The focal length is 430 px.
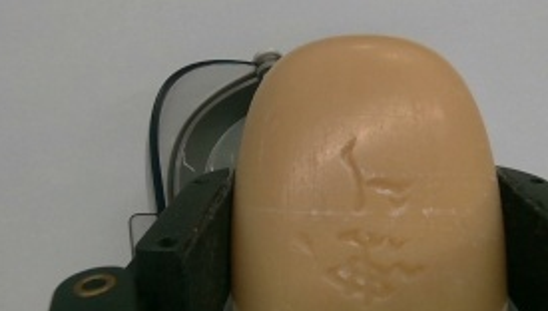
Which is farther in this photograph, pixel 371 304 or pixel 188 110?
pixel 188 110

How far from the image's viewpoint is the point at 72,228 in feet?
0.549

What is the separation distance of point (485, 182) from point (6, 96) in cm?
19.9

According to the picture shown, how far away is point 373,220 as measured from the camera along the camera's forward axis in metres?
0.070

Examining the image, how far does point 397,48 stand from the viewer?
86mm

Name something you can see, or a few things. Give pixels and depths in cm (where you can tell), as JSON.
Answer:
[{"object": "tan soap bar", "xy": [369, 234], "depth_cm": 7.0}, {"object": "clear soap dish", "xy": [194, 124]}]

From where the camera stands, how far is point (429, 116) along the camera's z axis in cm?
7.7

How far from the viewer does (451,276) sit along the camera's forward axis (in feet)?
0.222

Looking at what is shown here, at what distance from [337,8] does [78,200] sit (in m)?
0.149

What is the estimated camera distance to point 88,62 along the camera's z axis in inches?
8.15

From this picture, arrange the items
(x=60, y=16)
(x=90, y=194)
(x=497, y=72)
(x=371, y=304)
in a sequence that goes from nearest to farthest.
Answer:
(x=371, y=304) → (x=90, y=194) → (x=497, y=72) → (x=60, y=16)

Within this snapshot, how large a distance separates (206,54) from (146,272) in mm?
155

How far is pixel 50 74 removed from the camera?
204 millimetres

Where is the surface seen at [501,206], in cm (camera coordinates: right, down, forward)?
(4.4, 1.0, 7.9)

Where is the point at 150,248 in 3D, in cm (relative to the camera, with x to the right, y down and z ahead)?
(-1.8, 1.4, 6.7)

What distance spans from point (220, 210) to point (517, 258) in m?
0.056

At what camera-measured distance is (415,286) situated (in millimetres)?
67

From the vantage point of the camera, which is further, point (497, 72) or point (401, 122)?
point (497, 72)
